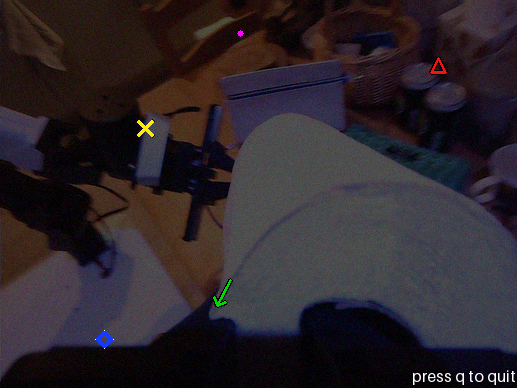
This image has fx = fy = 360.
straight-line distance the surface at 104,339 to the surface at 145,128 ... 37.2 centimetres.
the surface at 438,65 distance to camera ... 75.5 centimetres.
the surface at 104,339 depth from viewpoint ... 56.5 centimetres.
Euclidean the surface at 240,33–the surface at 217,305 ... 105.2 centimetres.
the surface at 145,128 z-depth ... 36.8 centimetres.
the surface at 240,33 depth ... 102.6 centimetres.
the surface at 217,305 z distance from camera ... 9.2 centimetres.
